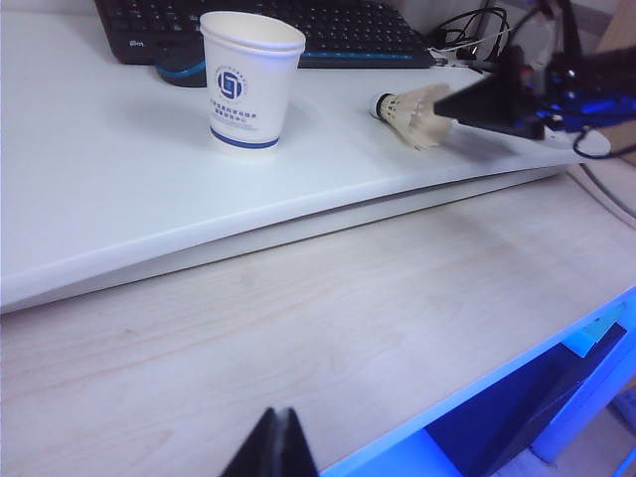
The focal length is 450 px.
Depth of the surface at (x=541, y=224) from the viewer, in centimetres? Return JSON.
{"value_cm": 48.3}

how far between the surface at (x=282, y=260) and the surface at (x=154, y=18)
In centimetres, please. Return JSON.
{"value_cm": 32.7}

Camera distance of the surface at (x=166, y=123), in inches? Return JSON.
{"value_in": 14.7}

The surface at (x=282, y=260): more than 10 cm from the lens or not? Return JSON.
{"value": true}

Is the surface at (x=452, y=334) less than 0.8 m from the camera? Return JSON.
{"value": true}

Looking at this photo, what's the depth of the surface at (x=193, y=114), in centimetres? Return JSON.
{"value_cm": 39.7}

